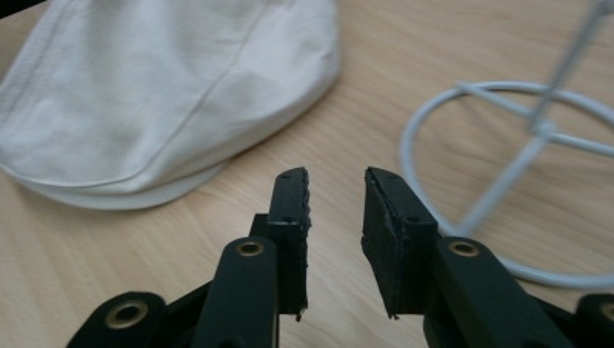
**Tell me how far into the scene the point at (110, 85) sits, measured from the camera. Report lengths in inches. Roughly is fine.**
8

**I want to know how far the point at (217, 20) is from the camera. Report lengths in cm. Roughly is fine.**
23

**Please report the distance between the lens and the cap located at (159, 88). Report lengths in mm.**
199

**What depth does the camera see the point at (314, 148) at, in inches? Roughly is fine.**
8

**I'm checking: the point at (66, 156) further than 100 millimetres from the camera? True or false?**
true

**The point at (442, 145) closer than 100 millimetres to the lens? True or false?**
false

